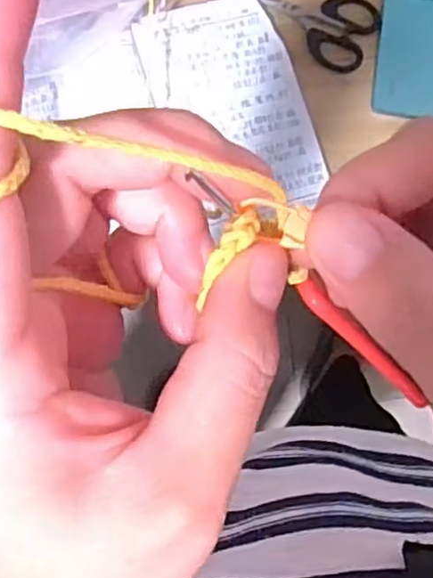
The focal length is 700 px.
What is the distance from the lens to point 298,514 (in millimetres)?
330

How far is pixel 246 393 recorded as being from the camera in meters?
0.146

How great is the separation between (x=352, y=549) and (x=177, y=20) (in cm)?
46.9

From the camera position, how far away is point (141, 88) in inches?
23.16

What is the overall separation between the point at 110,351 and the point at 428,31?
557mm

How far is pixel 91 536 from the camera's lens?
5.46 inches

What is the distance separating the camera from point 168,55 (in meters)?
0.594

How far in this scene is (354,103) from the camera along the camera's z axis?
24.35 inches

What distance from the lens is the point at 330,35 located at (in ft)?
2.044

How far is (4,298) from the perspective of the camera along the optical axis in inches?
4.90

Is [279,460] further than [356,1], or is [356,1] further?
[356,1]

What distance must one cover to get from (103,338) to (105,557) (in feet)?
0.203

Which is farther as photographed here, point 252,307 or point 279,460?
point 279,460

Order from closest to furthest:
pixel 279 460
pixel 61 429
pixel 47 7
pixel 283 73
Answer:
pixel 61 429
pixel 279 460
pixel 47 7
pixel 283 73

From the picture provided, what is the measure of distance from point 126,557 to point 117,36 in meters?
0.515

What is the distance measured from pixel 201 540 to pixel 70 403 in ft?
0.131

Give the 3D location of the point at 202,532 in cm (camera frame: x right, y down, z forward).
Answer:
(-0.3, 5.0, 14.4)

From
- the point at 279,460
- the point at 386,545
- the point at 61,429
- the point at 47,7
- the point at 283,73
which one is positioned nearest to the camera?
the point at 61,429

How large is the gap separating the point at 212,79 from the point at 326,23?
0.122 m

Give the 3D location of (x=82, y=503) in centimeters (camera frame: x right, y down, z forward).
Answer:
(-2.7, 4.3, 13.8)

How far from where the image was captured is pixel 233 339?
0.146m

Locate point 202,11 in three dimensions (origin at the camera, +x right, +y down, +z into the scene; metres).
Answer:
(-0.012, -0.241, 0.602)

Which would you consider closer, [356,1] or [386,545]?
[386,545]
